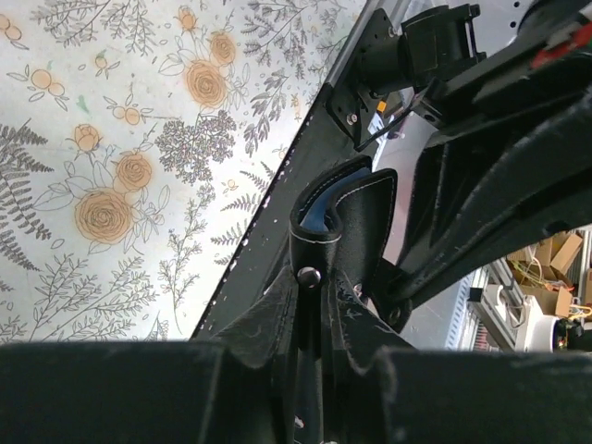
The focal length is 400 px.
**Looking at this photo, what's the depth of pixel x=529, y=101?**
about 13.0 cm

**Which is closer to the camera if you compare the snap stud at x=309, y=276 and pixel x=166, y=236?**
the snap stud at x=309, y=276

**If you measured from the camera, would pixel x=144, y=265 or pixel x=560, y=264 be closer?**
pixel x=144, y=265

**Who's farther from the camera here, pixel x=373, y=252 or pixel x=171, y=39?**
pixel x=171, y=39

**How far would I have to move to get from pixel x=171, y=39 to the snap stud at x=309, y=276 in a straight line?**
about 29.7 cm

